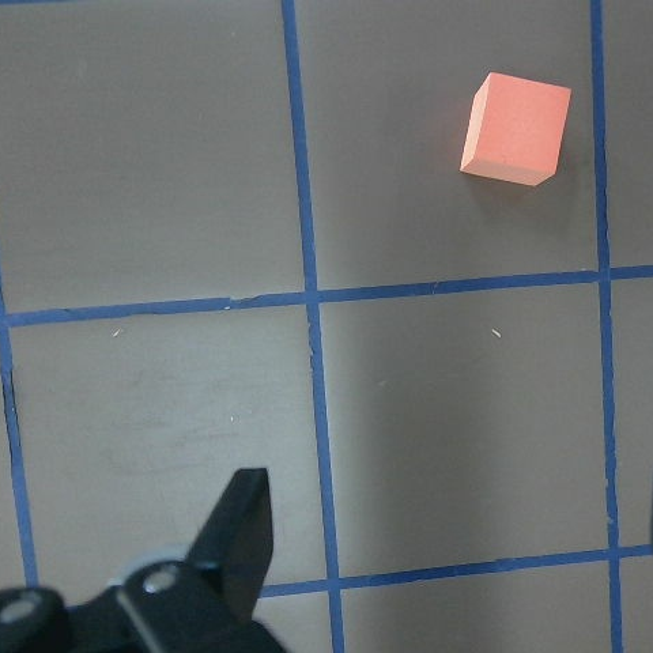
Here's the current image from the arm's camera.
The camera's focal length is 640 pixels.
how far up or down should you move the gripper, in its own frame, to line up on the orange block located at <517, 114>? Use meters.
The up/down offset of the orange block located at <517, 114> from the tool axis, in the gripper frame, is 0.123 meters up.
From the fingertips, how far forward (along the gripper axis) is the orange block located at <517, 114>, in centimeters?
For the fingertips to be even with the orange block located at <517, 114>, the arm must advance 32.1 centimeters.
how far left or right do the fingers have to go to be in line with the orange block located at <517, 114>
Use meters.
The lateral offset of the orange block located at <517, 114> from the gripper fingertips is 0.053 meters right.
